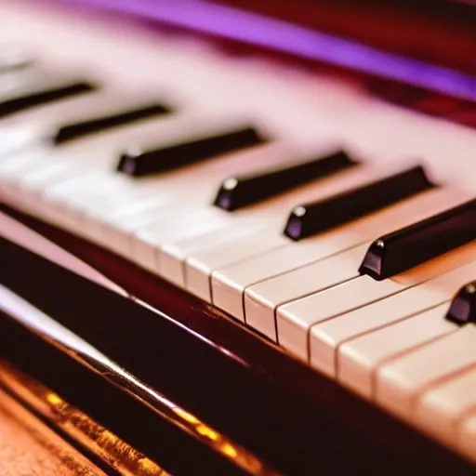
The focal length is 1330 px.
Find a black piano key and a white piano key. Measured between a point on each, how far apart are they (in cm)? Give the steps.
Black piano key: at (355, 203), depth ≈ 70.5 cm
White piano key: at (321, 246), depth ≈ 67.5 cm
Difference across the image ≈ 3.0 cm
Depth difference = 70.5 − 67.5 = 3.0 cm
Distance = √(difference across the image² + depth difference²) = √(3.0² + 3.0²) = 4.2 cm
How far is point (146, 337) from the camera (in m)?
0.687
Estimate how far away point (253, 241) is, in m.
0.685
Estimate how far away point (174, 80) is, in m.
0.901
